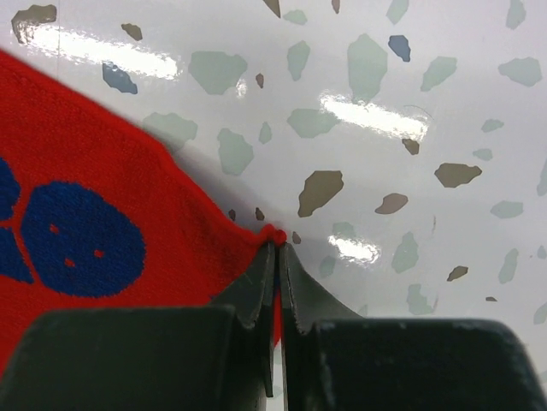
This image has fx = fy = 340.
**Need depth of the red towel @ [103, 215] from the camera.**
roughly 14.2 cm

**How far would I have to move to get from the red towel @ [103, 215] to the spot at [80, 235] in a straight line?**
roughly 1.5 cm

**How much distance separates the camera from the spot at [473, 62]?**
roughly 12.8 cm

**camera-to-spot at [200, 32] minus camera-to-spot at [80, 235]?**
roughly -2.0 cm

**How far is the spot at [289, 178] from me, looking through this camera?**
roughly 14.2 cm

